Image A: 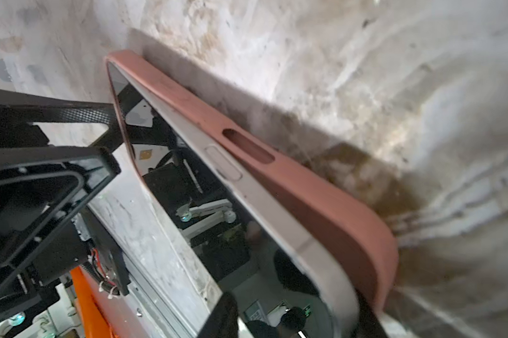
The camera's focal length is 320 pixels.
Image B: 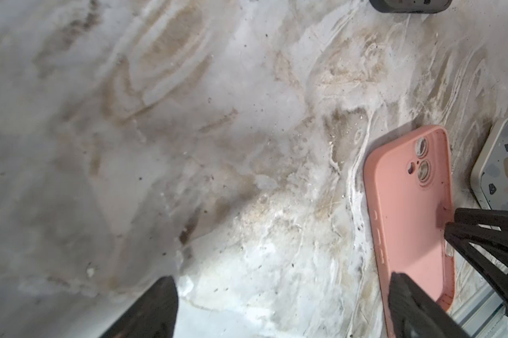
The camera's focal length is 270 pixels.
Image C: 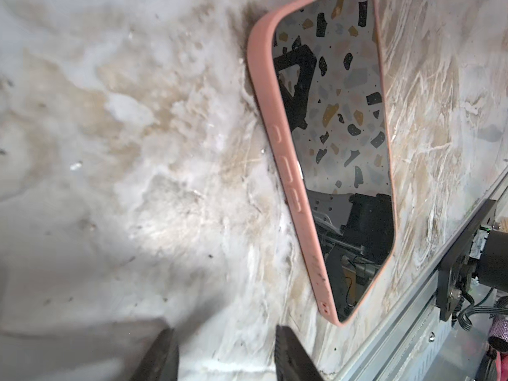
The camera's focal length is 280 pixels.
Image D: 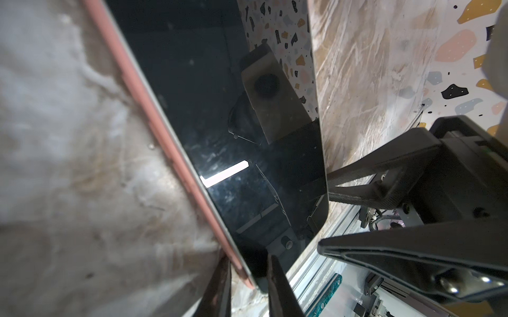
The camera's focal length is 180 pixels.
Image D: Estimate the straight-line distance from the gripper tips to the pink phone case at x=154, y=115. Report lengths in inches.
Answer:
3.2 in
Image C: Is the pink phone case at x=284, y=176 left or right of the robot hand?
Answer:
right
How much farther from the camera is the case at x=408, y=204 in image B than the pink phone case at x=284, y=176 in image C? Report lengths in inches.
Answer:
2.9 in
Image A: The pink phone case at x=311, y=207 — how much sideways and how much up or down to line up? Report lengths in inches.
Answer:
right 0.2 in, up 1.3 in
